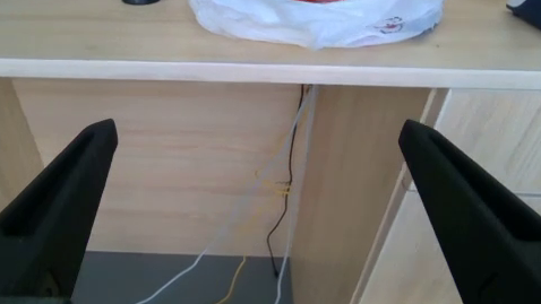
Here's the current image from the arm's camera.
In this image, the depth of the spot at (535, 97) is roughly 15.0 inches.
For the spot at (240, 102) versus the spot at (248, 229), the deeper object is the spot at (248, 229).
Along the camera's viewing axis, the spot at (482, 129) is 15.9 inches out.
The estimated depth of the spot at (204, 259) from the camera is 49.1 inches.
